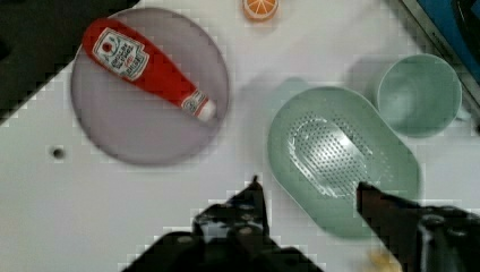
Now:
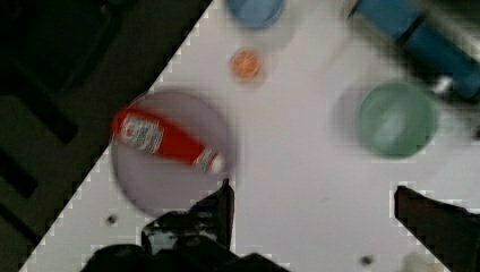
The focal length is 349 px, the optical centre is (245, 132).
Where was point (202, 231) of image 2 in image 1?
on the gripper
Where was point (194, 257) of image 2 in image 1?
on the gripper
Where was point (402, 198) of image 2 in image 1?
on the gripper
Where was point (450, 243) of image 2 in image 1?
on the gripper
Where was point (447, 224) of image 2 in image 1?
on the gripper
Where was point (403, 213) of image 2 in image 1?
on the gripper
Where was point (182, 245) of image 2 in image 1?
on the gripper
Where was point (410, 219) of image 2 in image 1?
on the gripper
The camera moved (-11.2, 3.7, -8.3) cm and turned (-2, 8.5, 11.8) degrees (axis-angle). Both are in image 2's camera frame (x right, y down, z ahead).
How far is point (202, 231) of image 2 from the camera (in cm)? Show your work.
Match in image 1: it moves with the camera, so can't triangulate
Estimated depth ≈ 11.0 cm
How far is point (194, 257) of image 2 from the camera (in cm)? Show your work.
Match in image 1: it moves with the camera, so can't triangulate
Estimated depth ≈ 9.5 cm
